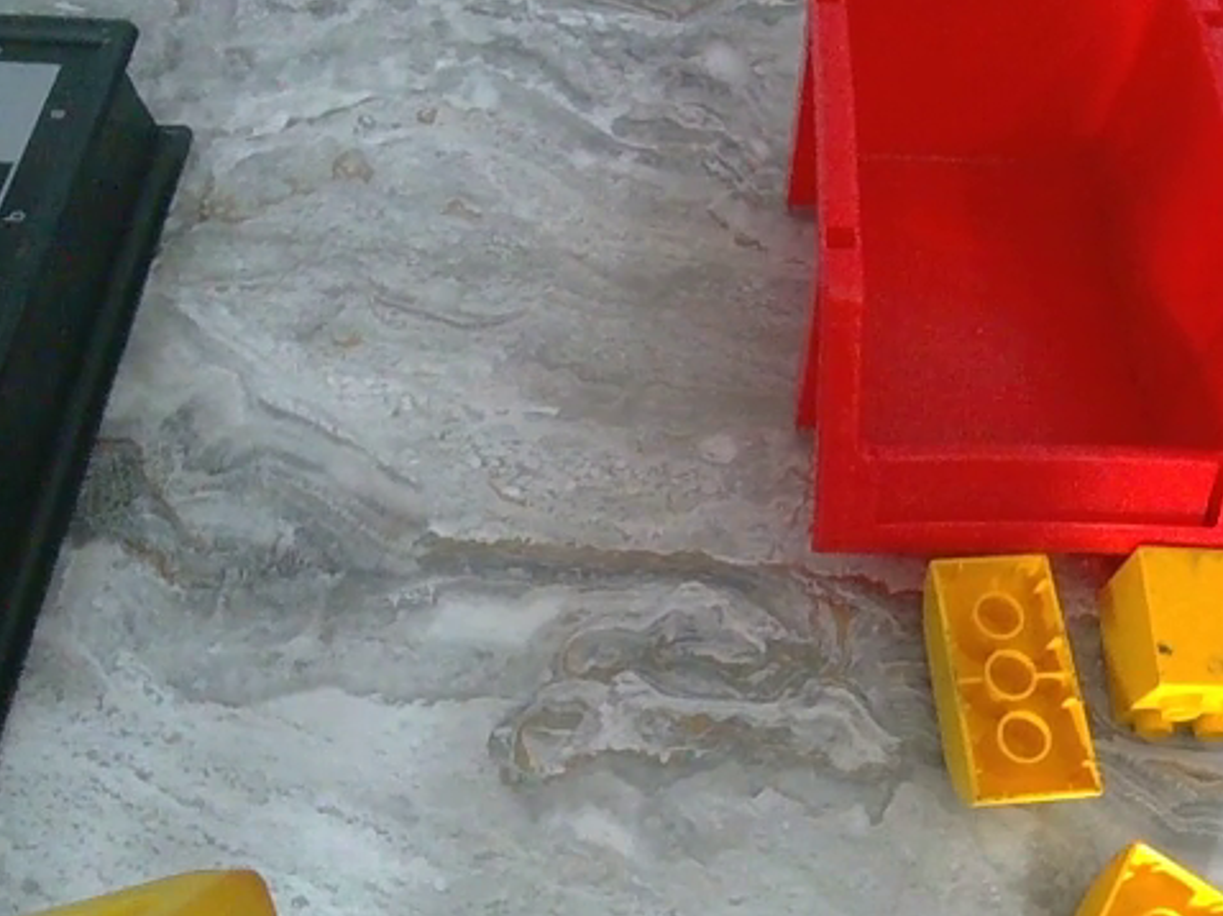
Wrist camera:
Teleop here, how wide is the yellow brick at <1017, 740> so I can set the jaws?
Roughly 3.5 cm.

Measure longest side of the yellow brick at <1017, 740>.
Roughly 6.3 cm.

